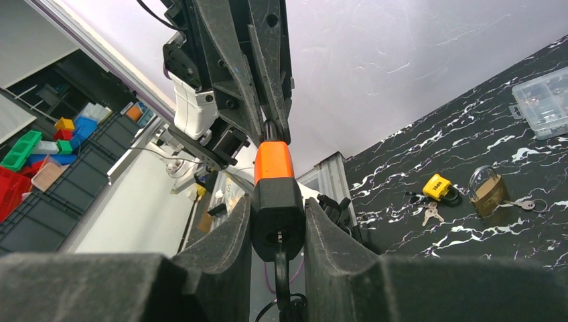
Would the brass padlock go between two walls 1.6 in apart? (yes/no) No.
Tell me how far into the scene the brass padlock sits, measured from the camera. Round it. 20 in.
